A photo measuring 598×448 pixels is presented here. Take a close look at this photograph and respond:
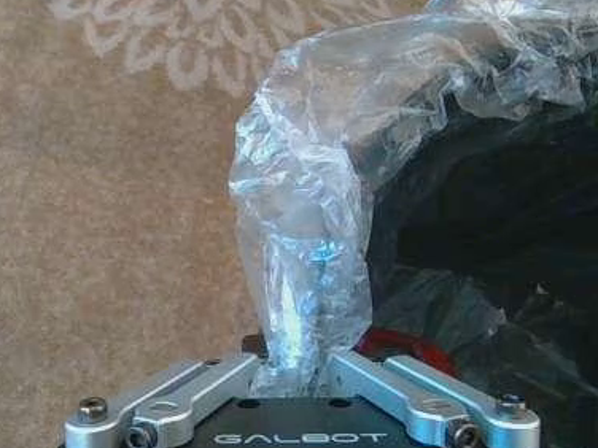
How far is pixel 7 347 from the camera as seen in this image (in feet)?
1.45

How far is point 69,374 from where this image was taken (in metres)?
0.45

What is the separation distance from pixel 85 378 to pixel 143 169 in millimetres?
185

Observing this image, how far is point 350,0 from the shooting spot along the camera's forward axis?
707 mm

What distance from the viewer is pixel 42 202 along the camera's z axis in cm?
49.5

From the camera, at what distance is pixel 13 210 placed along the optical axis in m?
0.48

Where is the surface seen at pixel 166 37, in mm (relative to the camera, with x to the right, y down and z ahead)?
(-132, -186, 606)

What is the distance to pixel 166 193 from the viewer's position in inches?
21.00

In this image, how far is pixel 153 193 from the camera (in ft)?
1.74

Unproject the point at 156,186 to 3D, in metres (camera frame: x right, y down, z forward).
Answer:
(-0.123, -0.032, 0.533)

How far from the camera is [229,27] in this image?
638 mm

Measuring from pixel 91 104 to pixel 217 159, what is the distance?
0.407 feet

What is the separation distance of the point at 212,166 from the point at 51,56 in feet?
0.60

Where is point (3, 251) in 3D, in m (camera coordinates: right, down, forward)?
(-0.228, 0.022, 0.469)

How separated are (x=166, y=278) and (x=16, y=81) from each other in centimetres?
22.6

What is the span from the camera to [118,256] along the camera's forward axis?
495 millimetres

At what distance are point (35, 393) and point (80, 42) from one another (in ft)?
1.07

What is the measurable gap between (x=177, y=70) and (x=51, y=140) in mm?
142
